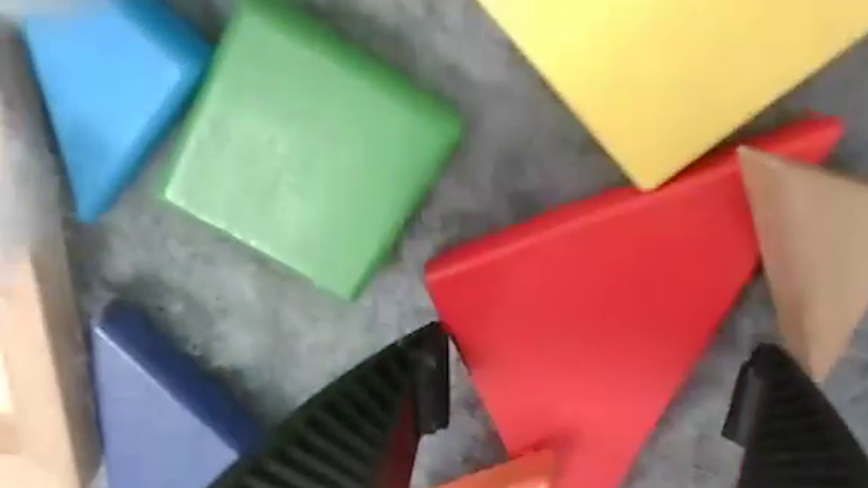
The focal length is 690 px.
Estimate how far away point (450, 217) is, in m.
0.117
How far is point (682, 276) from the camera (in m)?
0.117
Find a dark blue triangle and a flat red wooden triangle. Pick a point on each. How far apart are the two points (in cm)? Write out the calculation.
Dark blue triangle: at (152, 425), depth ~ 12.9 cm
Flat red wooden triangle: at (606, 312), depth ~ 12.1 cm
Gap across the image ~ 8.6 cm
Depth gap = 12.9 - 12.1 = 0.8 cm
Total distance = sqrt(gap across the image**2 + depth gap**2) = sqrt(8.6**2 + 0.8**2) = 8.6 cm
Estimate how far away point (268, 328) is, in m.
0.127
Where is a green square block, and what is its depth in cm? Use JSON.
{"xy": [309, 162], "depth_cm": 10.6}
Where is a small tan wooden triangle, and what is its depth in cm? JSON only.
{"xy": [826, 243], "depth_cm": 10.2}
